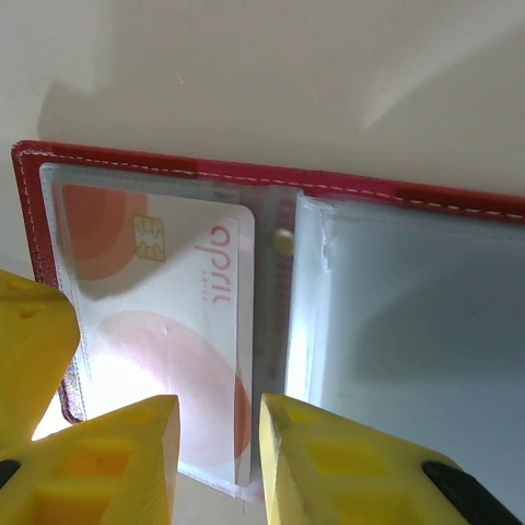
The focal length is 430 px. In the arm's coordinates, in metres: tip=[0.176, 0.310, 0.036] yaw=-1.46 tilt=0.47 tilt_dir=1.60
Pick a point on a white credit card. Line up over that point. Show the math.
White credit card: pixel (156, 268)
Where the gripper would land: (249, 374)
Offset right in the picture ≈ -0.026 m
Offset up in the picture ≈ 0.023 m
Picture right, in the arm's axes = (cos(yaw), sin(yaw)) = (cos(-1.46), sin(-1.46)) = (0.111, -0.994)
Picture up, in the arm's axes = (-sin(yaw), cos(yaw)) = (0.994, 0.111)
Move = offset right * picture right + offset up * picture up = -0.026 * (0.111, -0.994) + 0.023 * (0.994, 0.111) = (0.020, 0.028) m
Target = tip + move = (0.176, 0.310) + (0.020, 0.028) = (0.196, 0.338) m
Distance to move = sqrt(0.020^2 + 0.028^2) = 0.034 m
Already lined up (within 0.02 m)? 0.034 >= 0.02, so no
